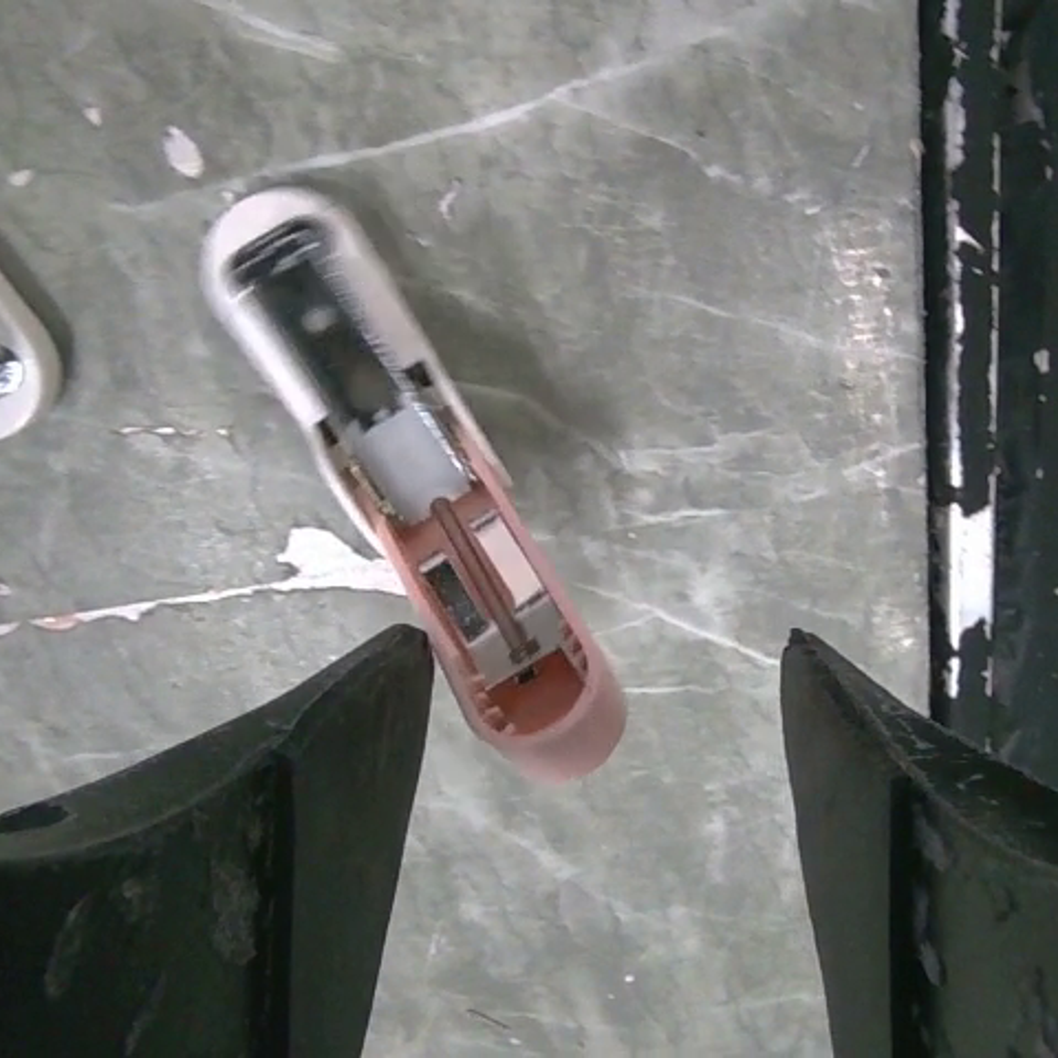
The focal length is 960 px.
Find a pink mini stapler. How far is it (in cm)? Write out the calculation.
Location: (309, 307)
Opposite edges: (354, 523), (486, 442)
Span in the image = √((486 - 354)² + (523 - 442)²) = 155 px
Real span ≈ 2.8 cm
Distance = focal length × real span / span in the image = 960 × 2.8 / 155 = 17.3 cm
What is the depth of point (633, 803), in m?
0.228
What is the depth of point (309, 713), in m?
0.104
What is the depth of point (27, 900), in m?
0.052
